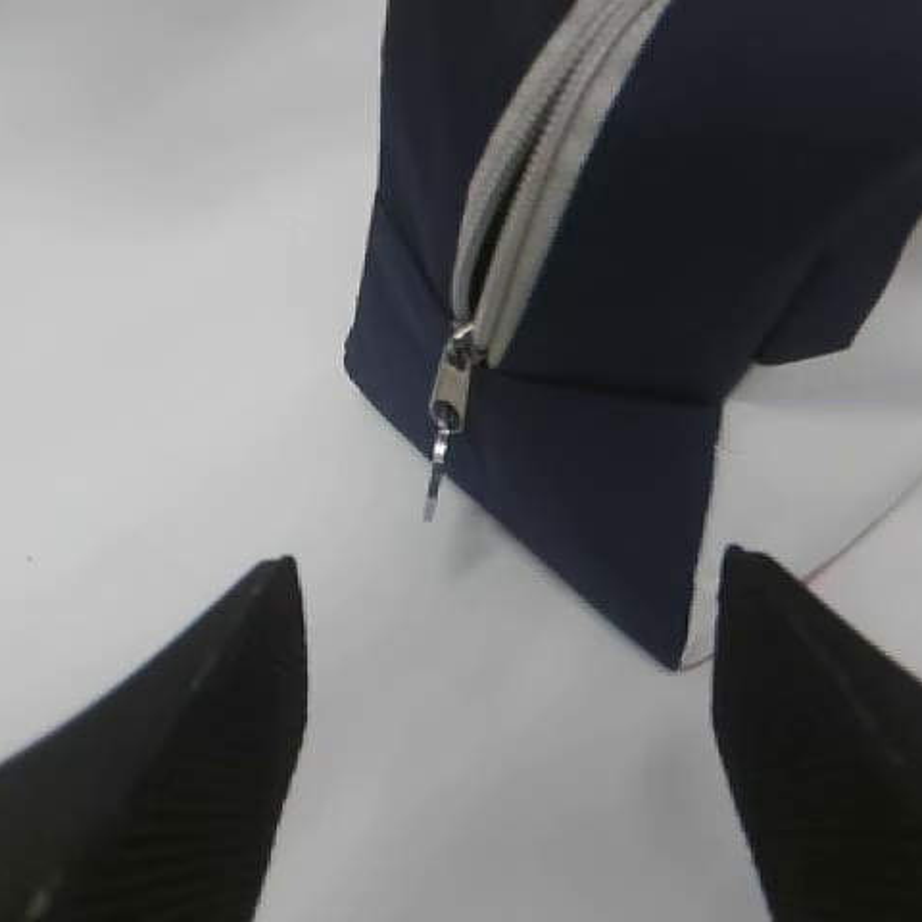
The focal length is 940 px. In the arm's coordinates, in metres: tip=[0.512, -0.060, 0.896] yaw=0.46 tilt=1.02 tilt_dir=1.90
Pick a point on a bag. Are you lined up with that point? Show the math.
Bag: at (711, 264)
Spot straight below the gripper: (395, 821)
Offset right in the image ≈ 0.034 m
Offset up in the image ≈ 0.065 m
Image right, in the arm's axes = (cos(yaw), sin(yaw)) = (cos(0.46), sin(0.46)) = (0.896, 0.444)
Image up, in the arm's axes = (-sin(yaw), cos(yaw)) = (-0.444, 0.896)
Move = offset right × image right + offset up × image up = 0.034 × (0.896, 0.444) + 0.065 × (-0.444, 0.896) = (0.002, 0.073) m
Goal = tip + move = (0.512, -0.060) + (0.002, 0.073) = (0.514, 0.013) m
Distance to move = √(0.002² + 0.073²) = 0.073 m
Lined up (within 0.02 m)? 0.073 ≥ 0.02, so no
